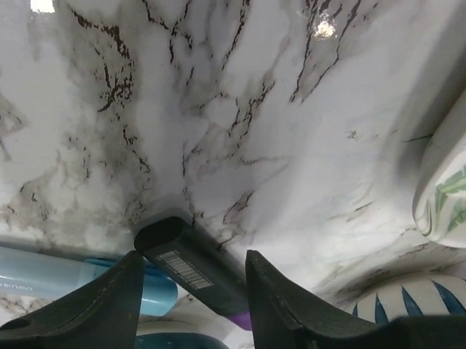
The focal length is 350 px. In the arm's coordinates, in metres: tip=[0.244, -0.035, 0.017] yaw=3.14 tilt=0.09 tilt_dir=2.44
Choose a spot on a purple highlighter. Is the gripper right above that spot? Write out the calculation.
Purple highlighter: pixel (169, 242)
Spot straight below the gripper: (194, 257)
Gap right in the picture ≈ -0.008 m
Gap up in the picture ≈ 0.020 m
Picture right, in the arm's axes = (cos(yaw), sin(yaw)) = (cos(3.14), sin(3.14)) = (-1.000, 0.002)
Picture up, in the arm's axes = (-sin(yaw), cos(yaw)) = (-0.002, -1.000)
Move = gap right × picture right + gap up × picture up = -0.008 × (-1.000, 0.002) + 0.020 × (-0.002, -1.000) = (0.008, -0.020) m
New position = tip + move = (0.244, -0.035) + (0.008, -0.020) = (0.252, -0.055) m
Distance to move = √(0.008² + (-0.020)²) = 0.022 m
Lined up (within 0.02 m)? 0.022 ≥ 0.02, so no
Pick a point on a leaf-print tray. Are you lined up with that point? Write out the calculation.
Leaf-print tray: pixel (449, 198)
Spot straight below the gripper: (194, 257)
Gap right in the picture ≈ 0.099 m
Gap up in the picture ≈ 0.029 m
Picture right, in the arm's axes = (cos(yaw), sin(yaw)) = (cos(3.14), sin(3.14)) = (-1.000, 0.002)
Picture up, in the arm's axes = (-sin(yaw), cos(yaw)) = (-0.002, -1.000)
Move = gap right × picture right + gap up × picture up = 0.099 × (-1.000, 0.002) + 0.029 × (-0.002, -1.000) = (-0.099, -0.029) m
New position = tip + move = (0.244, -0.035) + (-0.099, -0.029) = (0.145, -0.064) m
Distance to move = √((-0.099)² + (-0.029)²) = 0.103 m
Lined up (within 0.02 m)? 0.103 ≥ 0.02, so no
